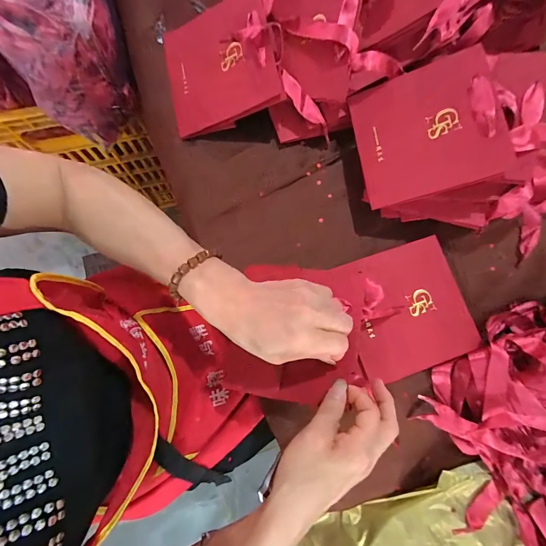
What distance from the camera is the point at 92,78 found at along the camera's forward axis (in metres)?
0.46

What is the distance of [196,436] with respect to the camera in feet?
1.29

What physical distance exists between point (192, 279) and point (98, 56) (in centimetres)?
39.2

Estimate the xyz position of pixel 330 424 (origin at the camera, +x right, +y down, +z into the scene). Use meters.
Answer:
(0.047, 0.123, 0.241)

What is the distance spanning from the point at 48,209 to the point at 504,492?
523 mm

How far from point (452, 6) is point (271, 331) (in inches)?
14.80

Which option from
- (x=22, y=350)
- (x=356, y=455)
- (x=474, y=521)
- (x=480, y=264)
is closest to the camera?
(x=22, y=350)

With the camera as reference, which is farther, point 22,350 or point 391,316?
point 391,316

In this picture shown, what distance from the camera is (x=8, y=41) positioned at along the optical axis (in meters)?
0.42

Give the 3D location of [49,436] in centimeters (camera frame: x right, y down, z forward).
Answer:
(-14.4, 10.7, 20.1)

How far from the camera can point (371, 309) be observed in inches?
12.30

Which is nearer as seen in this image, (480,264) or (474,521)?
(474,521)

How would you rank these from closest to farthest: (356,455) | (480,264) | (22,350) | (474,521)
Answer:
(22,350)
(356,455)
(474,521)
(480,264)

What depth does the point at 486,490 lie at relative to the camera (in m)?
0.32

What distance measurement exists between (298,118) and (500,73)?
0.22 m

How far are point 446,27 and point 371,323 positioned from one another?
0.34 meters

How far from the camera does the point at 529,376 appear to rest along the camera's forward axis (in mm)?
317

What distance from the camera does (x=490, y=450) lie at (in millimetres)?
313

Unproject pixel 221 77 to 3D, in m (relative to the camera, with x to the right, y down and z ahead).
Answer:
(-0.060, -0.232, 0.383)

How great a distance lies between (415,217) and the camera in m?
0.37

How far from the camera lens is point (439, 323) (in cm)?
34.0

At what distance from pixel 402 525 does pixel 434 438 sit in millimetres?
97
